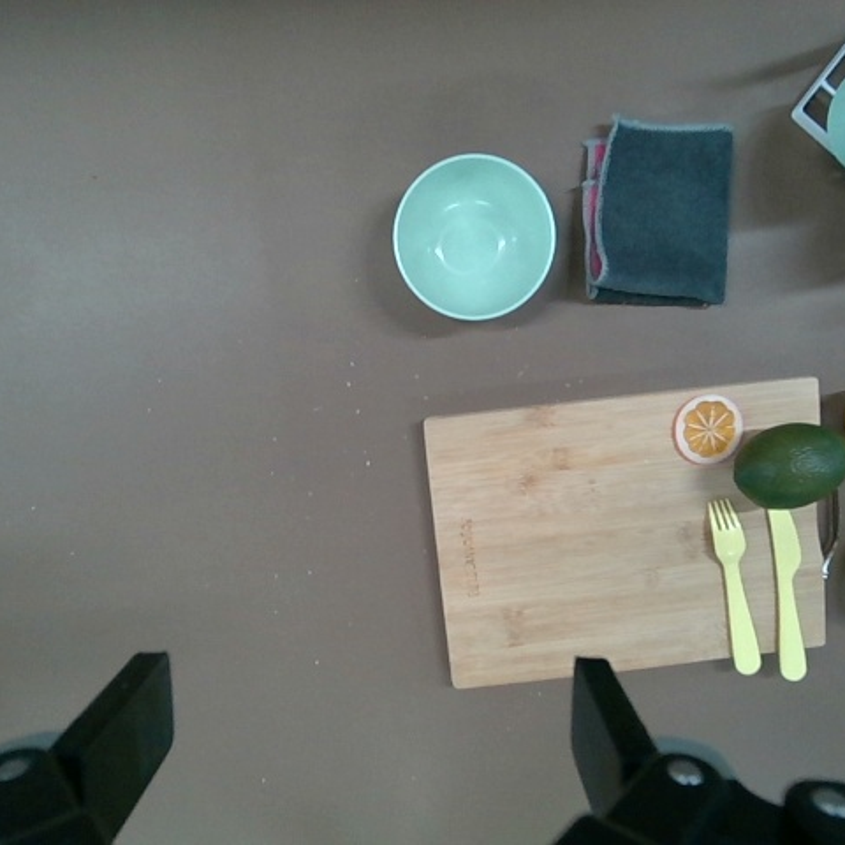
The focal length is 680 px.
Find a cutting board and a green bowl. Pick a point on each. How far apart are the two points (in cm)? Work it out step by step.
Cutting board: at (573, 541), depth ≈ 57.1 cm
Green bowl: at (476, 224), depth ≈ 53.6 cm
Gap in the image plane ≈ 26.9 cm
Depth gap = 57.1 − 53.6 = 3.5 cm
Total distance = √(gap in the image plane² + depth gap²) = √(26.9² + 3.5²) = 27.1 cm
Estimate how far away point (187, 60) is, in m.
0.533
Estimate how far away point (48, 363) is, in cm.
56.2
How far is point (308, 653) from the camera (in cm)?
59.6
